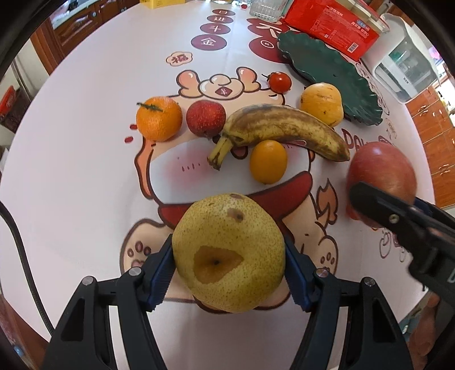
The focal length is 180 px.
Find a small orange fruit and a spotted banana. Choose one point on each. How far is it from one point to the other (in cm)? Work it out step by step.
Small orange fruit: at (268, 161), depth ~ 13.2 cm
Spotted banana: at (281, 128), depth ~ 13.8 cm
Offset across the image ~ 3.4 cm
Depth offset = 13.8 - 13.2 = 0.6 cm
Distance = sqrt(offset across the image**2 + depth offset**2) = sqrt(3.4**2 + 0.6**2) = 3.5 cm
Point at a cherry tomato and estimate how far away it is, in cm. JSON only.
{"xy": [280, 82], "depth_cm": 16.8}
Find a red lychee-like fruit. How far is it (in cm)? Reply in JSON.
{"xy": [206, 117], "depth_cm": 12.5}
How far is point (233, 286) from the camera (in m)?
0.07
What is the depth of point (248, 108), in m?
0.13
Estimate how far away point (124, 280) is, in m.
0.06
